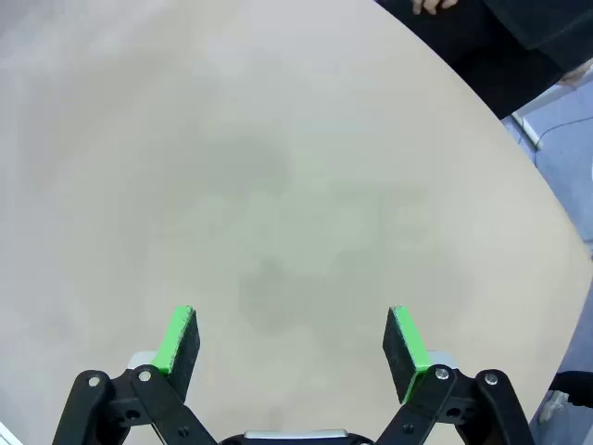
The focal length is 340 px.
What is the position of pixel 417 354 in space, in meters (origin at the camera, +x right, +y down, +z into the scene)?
(0.040, 0.041, 0.101)

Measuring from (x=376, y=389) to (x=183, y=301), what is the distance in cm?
18.2

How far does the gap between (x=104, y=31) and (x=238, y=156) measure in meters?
0.19

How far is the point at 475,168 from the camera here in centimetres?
32.0

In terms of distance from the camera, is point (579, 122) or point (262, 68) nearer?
point (262, 68)

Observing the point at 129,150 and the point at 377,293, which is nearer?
the point at 129,150

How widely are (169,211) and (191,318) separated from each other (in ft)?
0.48

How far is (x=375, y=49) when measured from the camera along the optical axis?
30.7cm

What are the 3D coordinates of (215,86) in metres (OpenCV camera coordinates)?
(-0.070, -0.122, 0.267)

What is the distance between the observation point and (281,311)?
0.26 meters

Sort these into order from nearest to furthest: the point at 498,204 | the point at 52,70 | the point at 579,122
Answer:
1. the point at 52,70
2. the point at 498,204
3. the point at 579,122

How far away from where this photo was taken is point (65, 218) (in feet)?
0.75

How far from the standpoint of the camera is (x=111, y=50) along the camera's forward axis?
248 millimetres

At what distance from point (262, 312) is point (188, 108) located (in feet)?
0.58

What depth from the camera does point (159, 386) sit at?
0.272ft

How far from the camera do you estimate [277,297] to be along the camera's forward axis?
0.857 ft

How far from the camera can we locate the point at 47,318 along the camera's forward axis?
21.6cm

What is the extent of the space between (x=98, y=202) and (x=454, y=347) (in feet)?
1.14

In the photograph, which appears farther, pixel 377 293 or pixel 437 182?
pixel 437 182

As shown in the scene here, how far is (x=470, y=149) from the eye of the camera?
321 millimetres

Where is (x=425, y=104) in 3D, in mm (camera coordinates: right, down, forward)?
(132, -127, 313)

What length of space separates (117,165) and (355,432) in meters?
0.31

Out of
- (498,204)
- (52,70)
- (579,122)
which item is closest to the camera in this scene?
(52,70)
